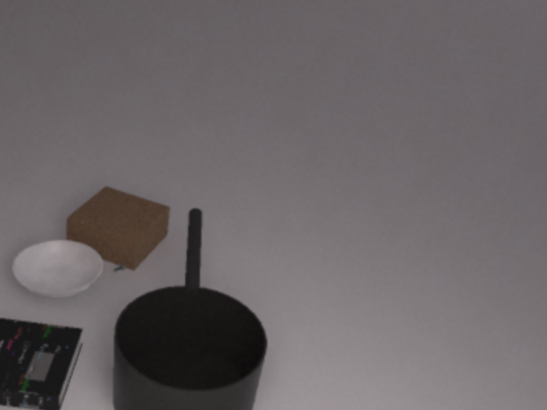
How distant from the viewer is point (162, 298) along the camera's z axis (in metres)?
0.980

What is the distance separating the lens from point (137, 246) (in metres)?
1.165

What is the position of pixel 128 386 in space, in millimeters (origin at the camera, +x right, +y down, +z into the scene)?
(-181, 224, 855)

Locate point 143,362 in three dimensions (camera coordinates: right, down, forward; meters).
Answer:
(-0.190, 0.228, 0.999)

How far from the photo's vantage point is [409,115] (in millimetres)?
1991

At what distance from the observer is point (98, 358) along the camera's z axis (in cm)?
99.6

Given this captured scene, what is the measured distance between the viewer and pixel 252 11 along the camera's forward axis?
8.872ft

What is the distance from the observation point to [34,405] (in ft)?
2.938

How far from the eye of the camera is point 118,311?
1.088 metres

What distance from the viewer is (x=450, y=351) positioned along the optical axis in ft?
3.742

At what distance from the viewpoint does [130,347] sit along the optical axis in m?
0.977
